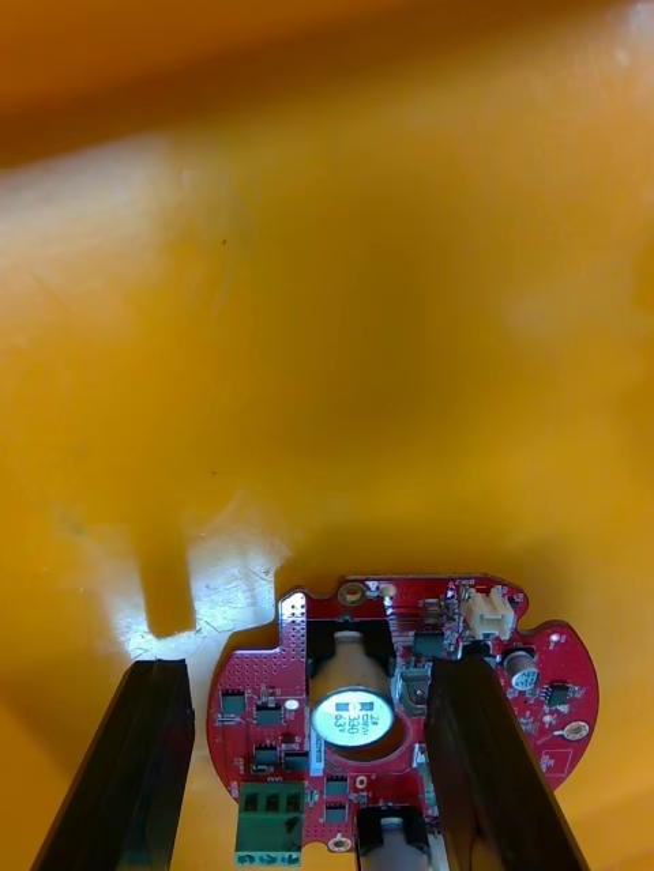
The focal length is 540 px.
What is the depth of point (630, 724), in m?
0.157
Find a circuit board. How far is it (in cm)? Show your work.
Pixel: (258, 715)
Edge pixels: (210, 751), (584, 649)
Size in pixels = √((584 - 210)² + (751 - 649)²) = 388 px
Real size ≈ 8.9 cm
Depth = focal length × real size / size in pixels = 540 × 8.9 / 388 = 12.4 cm
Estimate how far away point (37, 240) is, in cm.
8.0
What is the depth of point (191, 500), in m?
0.102
